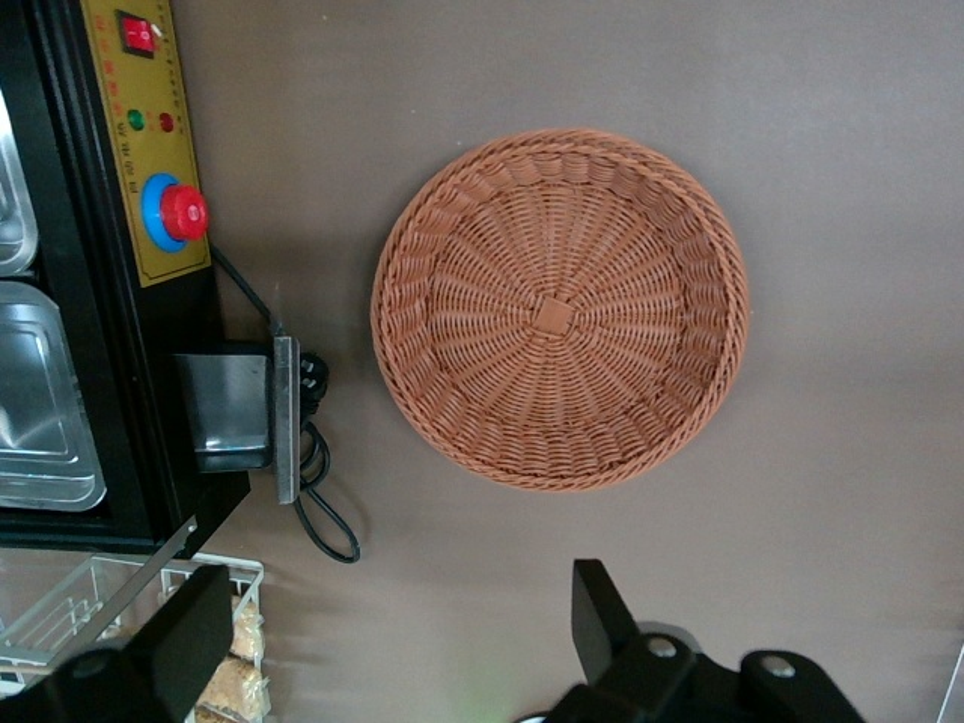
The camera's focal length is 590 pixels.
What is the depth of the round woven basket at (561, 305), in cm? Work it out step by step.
Actual size ≈ 29.1 cm
Edge pixels: (371, 310), (746, 310)
Apparent size = 746 − 371 = 375 px
Distance from the camera = focal length × actual size / apparent size = 590 × 29.1 / 375 = 45.8 cm
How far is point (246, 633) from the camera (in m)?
0.623
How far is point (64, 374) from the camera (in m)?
0.454
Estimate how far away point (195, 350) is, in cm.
47.1
